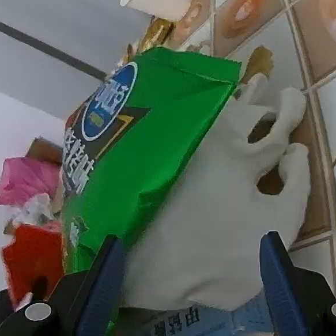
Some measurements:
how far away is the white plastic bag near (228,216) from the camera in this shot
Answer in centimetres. Somewhere near 16.6 cm.
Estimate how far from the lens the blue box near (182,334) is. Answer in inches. About 7.2 in.
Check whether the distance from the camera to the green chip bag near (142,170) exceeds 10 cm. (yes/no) yes
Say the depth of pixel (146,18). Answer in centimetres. Roughly 119.5 cm.
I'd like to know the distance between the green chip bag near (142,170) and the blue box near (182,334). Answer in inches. Roughly 3.7 in in a straight line.
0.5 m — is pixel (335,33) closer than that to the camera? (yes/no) yes
